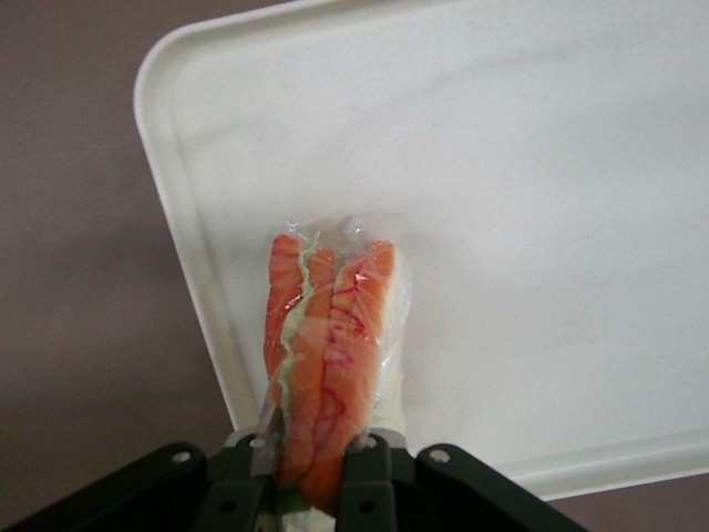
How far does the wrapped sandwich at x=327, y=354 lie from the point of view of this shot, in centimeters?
13.4 centimeters.
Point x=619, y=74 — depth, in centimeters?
19.1 centimeters.
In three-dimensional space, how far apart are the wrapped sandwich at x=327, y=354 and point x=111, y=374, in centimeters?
15.8 centimeters.
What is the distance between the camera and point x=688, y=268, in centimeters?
21.6 centimeters.
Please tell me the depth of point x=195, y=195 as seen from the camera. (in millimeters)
202 millimeters.
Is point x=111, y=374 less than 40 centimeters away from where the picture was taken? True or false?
True.
